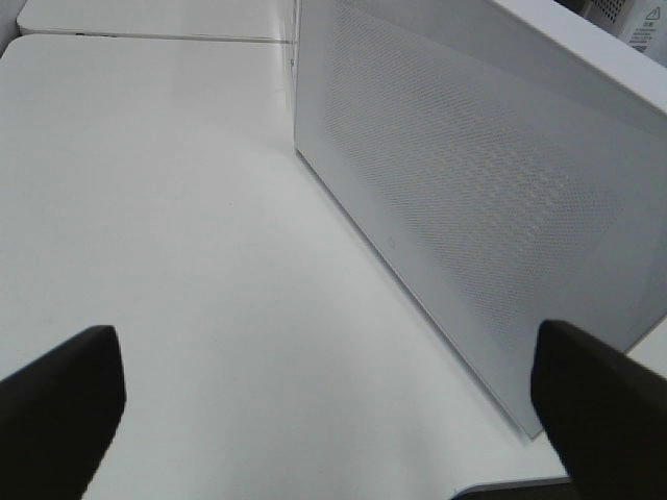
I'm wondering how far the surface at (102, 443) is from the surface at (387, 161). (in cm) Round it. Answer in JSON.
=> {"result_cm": 31}
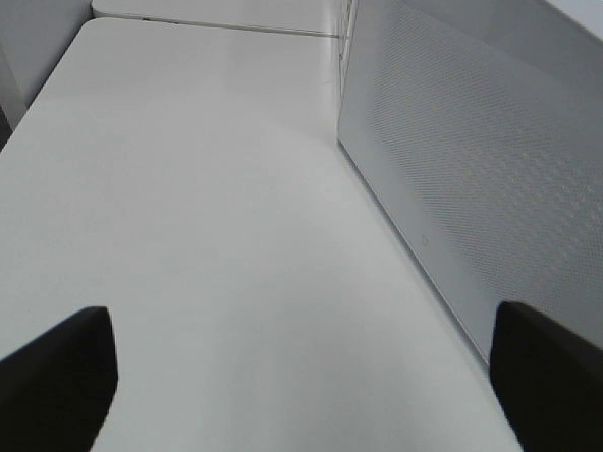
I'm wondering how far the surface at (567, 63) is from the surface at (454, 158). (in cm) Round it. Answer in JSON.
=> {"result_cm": 12}
